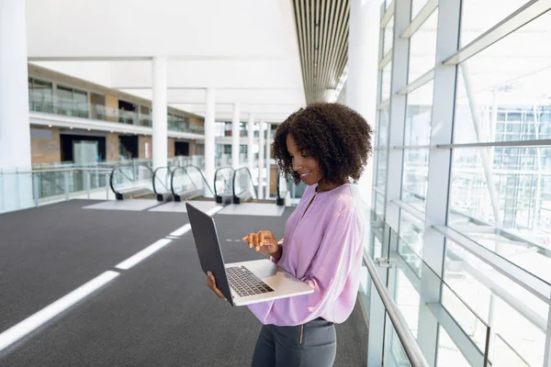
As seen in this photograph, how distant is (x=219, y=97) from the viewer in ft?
77.4

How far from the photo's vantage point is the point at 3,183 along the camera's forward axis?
8.60 m

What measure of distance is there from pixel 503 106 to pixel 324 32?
505 cm

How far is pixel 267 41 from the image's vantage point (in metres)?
12.4

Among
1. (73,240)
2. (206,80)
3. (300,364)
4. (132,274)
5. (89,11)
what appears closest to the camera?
(300,364)

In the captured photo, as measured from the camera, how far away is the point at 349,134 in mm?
1348

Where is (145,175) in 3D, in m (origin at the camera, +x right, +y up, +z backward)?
(-4.69, 0.28, -13.86)

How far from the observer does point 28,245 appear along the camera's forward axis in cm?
576

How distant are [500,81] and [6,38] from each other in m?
10.9

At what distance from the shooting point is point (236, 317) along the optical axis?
3484mm

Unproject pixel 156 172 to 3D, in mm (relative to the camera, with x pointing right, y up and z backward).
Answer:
(-4160, 402, -13445)

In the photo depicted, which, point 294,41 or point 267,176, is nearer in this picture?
point 294,41

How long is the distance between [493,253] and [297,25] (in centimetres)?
851

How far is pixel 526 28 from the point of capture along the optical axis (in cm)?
574

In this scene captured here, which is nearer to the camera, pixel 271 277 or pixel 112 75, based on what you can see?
pixel 271 277

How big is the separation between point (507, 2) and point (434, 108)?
2528mm

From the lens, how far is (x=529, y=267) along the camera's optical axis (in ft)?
32.1

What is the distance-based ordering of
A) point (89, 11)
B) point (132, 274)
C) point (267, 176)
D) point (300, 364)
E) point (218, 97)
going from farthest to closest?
point (267, 176) > point (218, 97) > point (89, 11) > point (132, 274) > point (300, 364)

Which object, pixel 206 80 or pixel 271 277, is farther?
pixel 206 80

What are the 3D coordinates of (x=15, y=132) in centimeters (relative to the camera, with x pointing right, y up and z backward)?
(-604, 118, -892)

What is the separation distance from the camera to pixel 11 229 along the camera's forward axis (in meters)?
6.80

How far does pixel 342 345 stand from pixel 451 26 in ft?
12.3

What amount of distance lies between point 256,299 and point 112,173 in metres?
11.3
